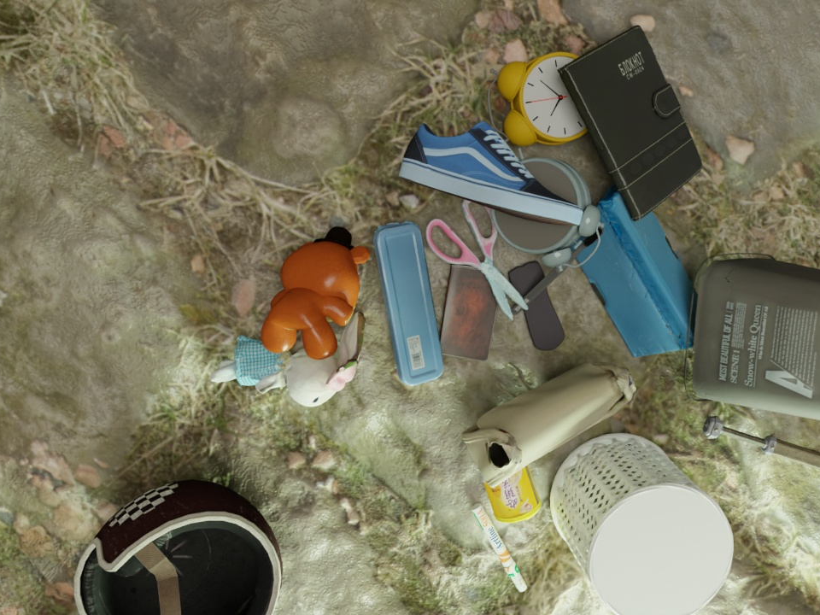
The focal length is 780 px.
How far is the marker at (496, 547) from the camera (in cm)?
110.5
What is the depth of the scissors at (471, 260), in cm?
102.0
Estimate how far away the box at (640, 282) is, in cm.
105.3
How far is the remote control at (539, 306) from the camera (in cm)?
105.8
